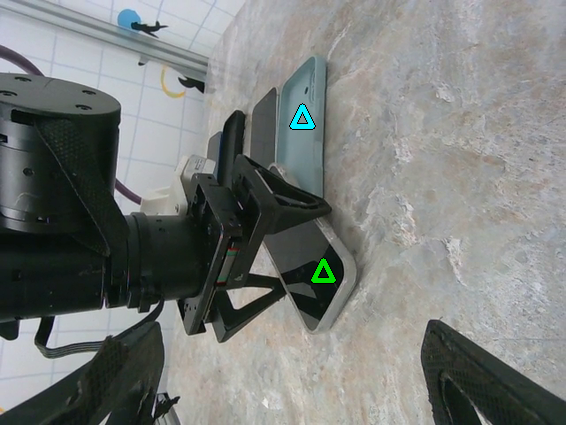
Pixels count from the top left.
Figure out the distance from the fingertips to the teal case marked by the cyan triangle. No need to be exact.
274mm
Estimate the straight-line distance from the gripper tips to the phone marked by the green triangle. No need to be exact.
164mm
